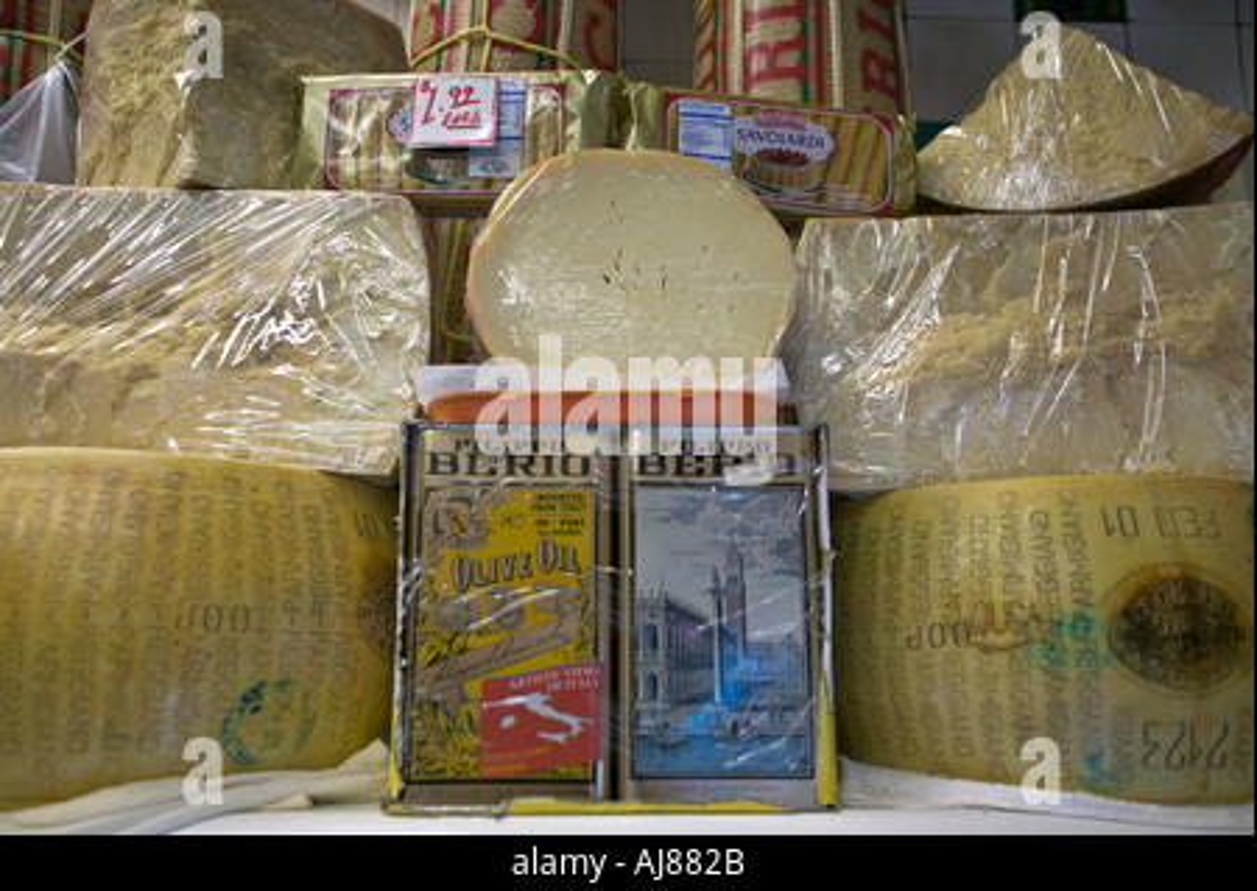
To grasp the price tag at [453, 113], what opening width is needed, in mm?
74

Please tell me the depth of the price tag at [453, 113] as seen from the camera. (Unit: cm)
140.7

